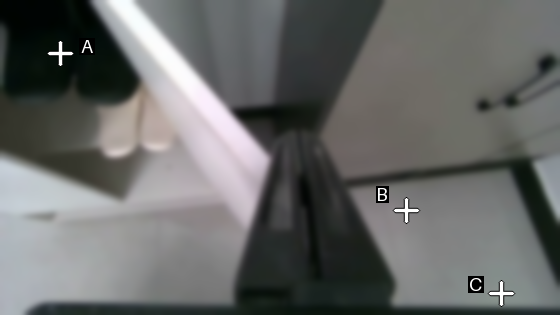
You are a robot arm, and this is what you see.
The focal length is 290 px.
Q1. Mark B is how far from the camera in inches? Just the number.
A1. 38.5

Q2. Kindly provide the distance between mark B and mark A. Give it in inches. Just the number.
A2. 39.5

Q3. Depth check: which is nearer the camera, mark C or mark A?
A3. mark A

